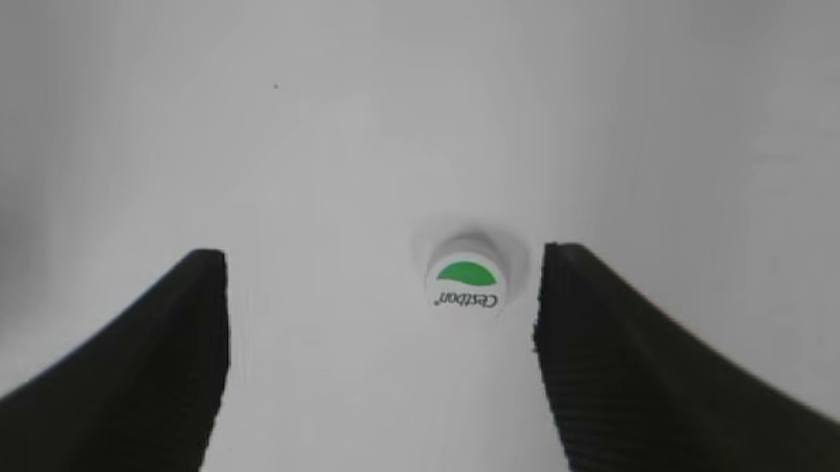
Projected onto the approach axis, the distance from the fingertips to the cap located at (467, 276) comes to 0.11 meters.
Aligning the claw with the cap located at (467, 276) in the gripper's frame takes 0.03 meters right and 0.07 meters down.
